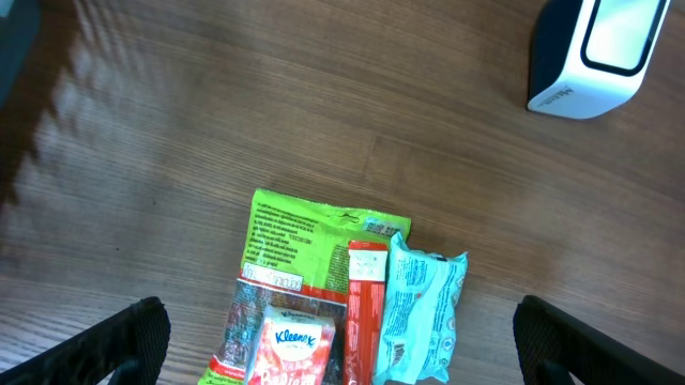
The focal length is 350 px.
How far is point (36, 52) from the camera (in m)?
0.27
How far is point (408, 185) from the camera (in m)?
0.33
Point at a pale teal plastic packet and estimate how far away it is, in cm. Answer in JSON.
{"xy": [424, 274], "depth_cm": 28.8}
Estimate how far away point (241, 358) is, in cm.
26.7
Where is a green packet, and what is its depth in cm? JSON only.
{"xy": [303, 230], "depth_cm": 28.6}
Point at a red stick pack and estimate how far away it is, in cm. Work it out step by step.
Location: (365, 293)
Edge pixels: (348, 312), (382, 314)
Size in the image = sqrt((382 - 348)**2 + (314 - 312)**2) = 34 px
True size ~ 2.8 cm
Distance = focal length * true size / size in the image = 350 * 2.8 / 34 = 28.8 cm
